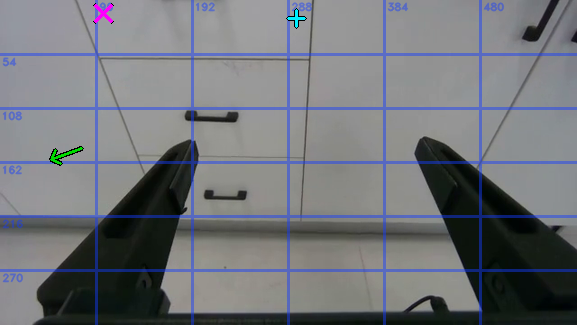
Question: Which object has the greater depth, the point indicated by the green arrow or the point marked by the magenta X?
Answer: point indicated by the green arrow

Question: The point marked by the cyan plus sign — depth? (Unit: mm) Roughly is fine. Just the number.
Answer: 465

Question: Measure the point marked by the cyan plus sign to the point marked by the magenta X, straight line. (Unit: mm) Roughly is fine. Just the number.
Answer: 308

